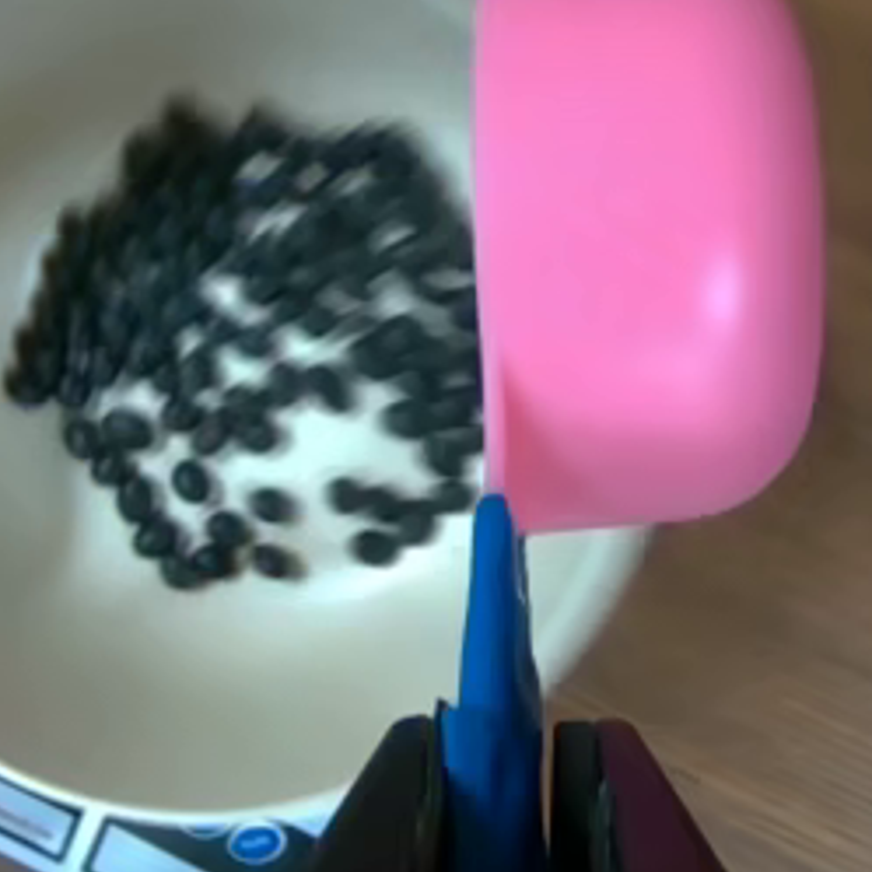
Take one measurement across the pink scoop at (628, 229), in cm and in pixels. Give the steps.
Real size ≈ 3.4 cm
Edge pixels: (474, 229), (821, 229)
Apparent size = 821 − 474 = 347 px
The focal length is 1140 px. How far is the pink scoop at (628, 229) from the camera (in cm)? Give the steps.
Depth = focal length × real size ÷ apparent size = 1140 × 3.4 ÷ 347 = 11.2 cm
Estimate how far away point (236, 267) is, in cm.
26.3
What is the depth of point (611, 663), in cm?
30.5
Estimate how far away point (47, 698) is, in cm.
23.0
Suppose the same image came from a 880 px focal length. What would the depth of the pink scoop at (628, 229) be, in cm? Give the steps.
Depth = focal length × real size ÷ apparent size = 880 × 3.4 ÷ 347 = 8.6 cm
